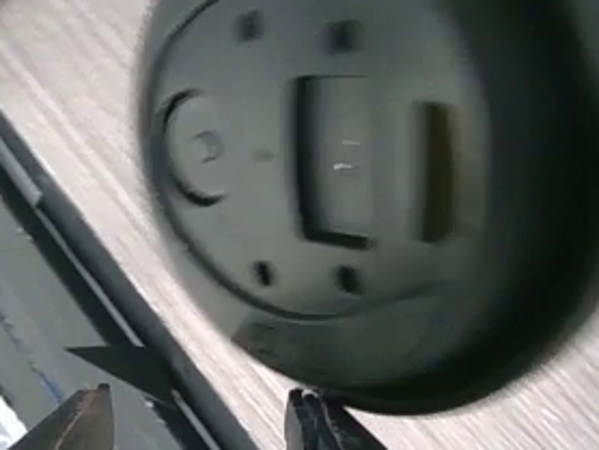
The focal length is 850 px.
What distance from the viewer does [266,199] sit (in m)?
0.13

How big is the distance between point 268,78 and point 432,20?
2.8 centimetres

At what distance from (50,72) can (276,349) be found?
0.24 meters

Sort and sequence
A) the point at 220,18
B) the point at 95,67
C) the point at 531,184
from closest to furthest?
1. the point at 531,184
2. the point at 220,18
3. the point at 95,67

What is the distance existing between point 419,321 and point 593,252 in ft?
0.08

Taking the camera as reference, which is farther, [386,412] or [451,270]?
[386,412]

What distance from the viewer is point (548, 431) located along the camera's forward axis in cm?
22.7

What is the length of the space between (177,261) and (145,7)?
0.17 m

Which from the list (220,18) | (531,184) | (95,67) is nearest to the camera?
(531,184)

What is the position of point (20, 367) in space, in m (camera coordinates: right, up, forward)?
(-0.144, -0.073, 0.420)

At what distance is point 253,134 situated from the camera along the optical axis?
129mm

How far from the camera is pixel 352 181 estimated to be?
0.393 ft

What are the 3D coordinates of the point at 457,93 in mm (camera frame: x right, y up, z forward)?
(19, 16, 106)

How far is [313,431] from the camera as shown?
0.13 metres

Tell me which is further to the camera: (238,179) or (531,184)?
(238,179)

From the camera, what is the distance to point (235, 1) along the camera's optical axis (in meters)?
0.13

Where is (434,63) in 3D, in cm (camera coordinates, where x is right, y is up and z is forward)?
(1.6, 1.9, 10.7)

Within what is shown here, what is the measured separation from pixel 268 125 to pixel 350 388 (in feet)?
0.14

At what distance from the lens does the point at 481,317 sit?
113mm

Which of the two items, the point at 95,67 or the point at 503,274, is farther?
the point at 95,67

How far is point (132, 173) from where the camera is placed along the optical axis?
0.32 meters

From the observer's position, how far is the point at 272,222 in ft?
0.43
